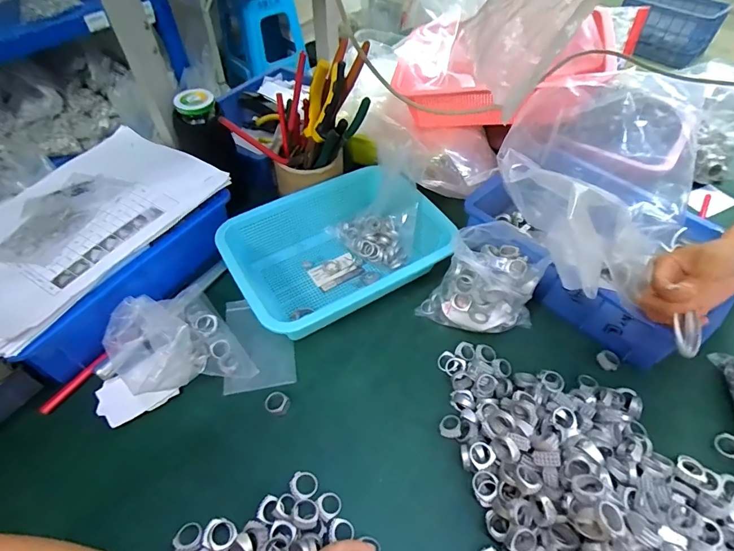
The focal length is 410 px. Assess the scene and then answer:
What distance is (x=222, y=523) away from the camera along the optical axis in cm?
36.9

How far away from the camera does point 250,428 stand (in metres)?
0.431

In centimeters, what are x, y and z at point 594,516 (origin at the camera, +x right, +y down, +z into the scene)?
(17.7, 18.8, 32.0)

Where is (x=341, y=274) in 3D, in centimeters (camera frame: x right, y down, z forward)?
(-3.5, -0.1, 56.5)

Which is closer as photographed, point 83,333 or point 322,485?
point 322,485

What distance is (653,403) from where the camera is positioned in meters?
0.457

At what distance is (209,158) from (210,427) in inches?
14.51

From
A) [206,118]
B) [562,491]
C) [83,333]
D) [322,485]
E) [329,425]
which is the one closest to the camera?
[562,491]

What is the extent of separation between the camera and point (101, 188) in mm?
532

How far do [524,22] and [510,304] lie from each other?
295 mm

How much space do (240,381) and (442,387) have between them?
0.751 feet

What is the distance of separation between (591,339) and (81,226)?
625mm

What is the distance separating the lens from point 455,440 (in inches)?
16.55

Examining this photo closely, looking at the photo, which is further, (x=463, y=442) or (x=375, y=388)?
(x=375, y=388)

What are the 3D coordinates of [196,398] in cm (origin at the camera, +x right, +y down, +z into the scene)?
(-18.8, 13.6, 45.4)

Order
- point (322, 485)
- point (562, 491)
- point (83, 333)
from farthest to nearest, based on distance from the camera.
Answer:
point (83, 333), point (322, 485), point (562, 491)

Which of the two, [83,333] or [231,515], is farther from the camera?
[83,333]

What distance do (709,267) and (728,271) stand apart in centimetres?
2.3

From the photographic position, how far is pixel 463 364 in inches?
18.54

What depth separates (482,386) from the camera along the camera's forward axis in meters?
0.446

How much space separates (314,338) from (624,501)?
340 mm

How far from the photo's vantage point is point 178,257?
52.8cm

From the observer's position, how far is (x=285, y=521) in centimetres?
36.8
